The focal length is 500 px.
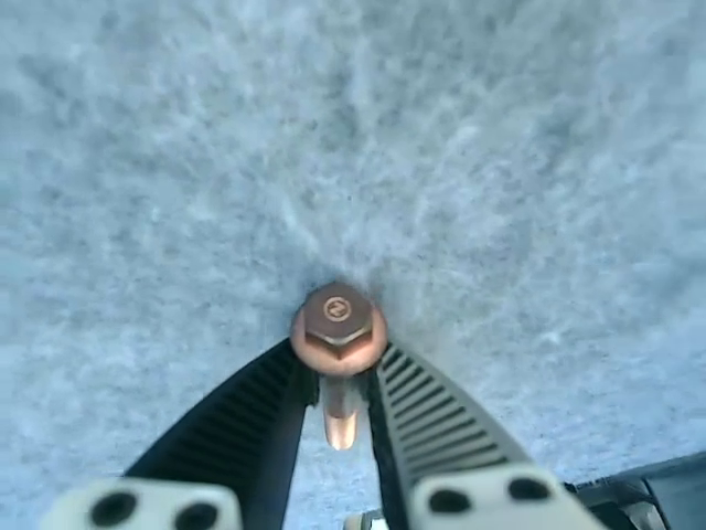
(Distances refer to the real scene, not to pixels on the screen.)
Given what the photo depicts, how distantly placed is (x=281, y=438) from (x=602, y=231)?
0.077 m

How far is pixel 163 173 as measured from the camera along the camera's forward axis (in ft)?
0.273

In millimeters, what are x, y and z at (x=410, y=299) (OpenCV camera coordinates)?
(14, 8, 117)

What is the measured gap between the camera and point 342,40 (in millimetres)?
68

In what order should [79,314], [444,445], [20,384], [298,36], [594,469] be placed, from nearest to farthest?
[298,36]
[444,445]
[79,314]
[20,384]
[594,469]

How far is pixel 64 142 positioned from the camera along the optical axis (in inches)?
3.04

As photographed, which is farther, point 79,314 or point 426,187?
point 79,314

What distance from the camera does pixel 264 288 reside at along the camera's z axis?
109 millimetres

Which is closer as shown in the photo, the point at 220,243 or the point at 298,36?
the point at 298,36

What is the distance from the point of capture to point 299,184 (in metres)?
0.087

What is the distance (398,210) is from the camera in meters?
0.093

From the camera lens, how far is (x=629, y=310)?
12.7 centimetres

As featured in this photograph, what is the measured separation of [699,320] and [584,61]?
96mm

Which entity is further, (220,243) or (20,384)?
(20,384)

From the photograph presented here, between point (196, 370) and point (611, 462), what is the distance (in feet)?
0.625

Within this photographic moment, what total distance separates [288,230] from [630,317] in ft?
0.307

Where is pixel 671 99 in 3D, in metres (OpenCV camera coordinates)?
(0.051, -0.026, 0.079)

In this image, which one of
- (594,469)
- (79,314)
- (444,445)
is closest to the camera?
(444,445)

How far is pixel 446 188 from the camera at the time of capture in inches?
3.55

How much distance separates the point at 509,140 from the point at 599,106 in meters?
0.014

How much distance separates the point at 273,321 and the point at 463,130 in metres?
0.064

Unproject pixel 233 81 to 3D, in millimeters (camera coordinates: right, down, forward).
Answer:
(-17, -26, 71)

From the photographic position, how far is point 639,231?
0.104 meters
